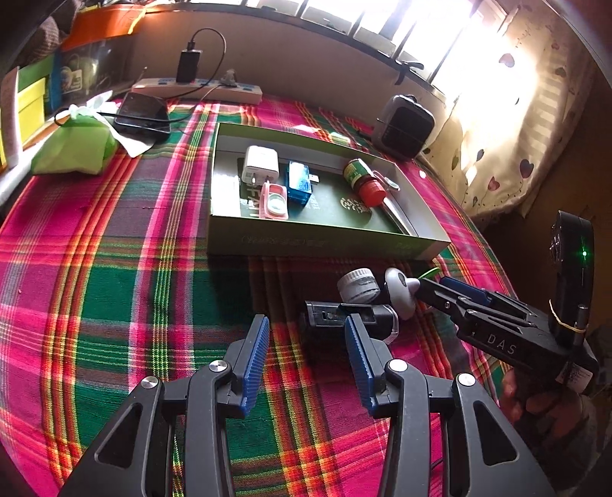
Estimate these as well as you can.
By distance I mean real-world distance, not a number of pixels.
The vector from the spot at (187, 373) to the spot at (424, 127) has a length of 21.2 inches.
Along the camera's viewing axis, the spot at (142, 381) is 2.4 inches out.
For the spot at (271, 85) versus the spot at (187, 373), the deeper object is the spot at (271, 85).
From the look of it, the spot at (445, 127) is 21.4 inches from the camera.
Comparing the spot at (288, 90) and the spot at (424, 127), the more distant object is the spot at (288, 90).
